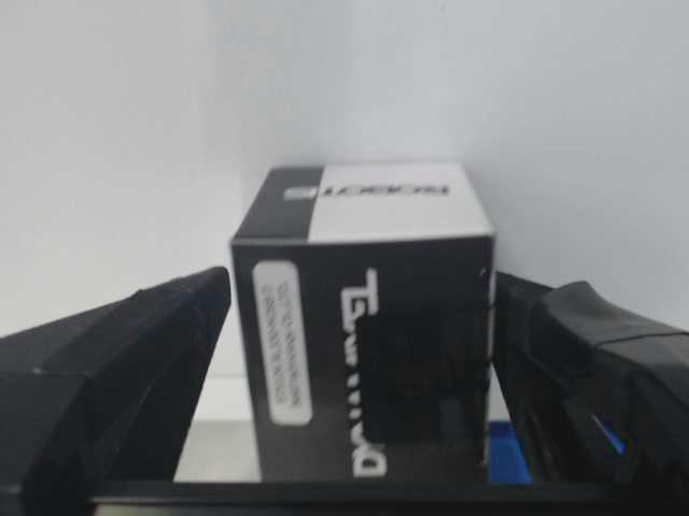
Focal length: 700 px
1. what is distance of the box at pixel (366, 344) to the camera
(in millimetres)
132 millimetres.
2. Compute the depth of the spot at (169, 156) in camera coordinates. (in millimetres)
171 millimetres.
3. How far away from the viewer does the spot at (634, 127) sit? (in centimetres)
16.3 centimetres.
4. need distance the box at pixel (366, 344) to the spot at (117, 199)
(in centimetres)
8.1 centimetres.
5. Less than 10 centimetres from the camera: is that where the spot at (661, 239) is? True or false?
False.
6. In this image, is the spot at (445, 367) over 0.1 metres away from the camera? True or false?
True.
